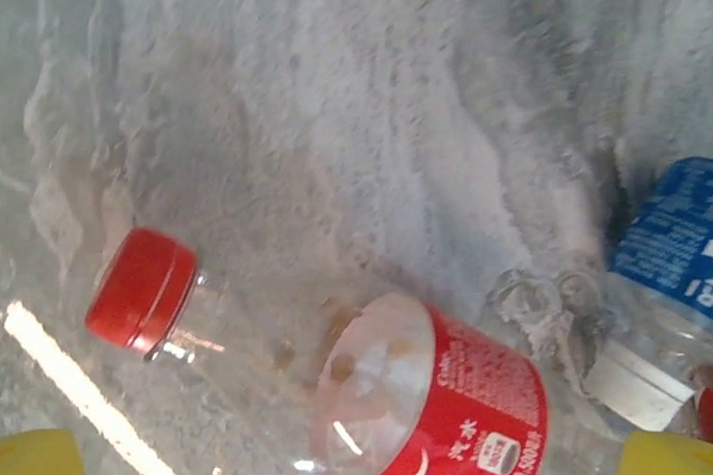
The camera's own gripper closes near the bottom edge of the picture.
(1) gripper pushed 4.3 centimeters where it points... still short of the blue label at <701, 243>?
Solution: Yes
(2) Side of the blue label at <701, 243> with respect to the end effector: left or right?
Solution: right
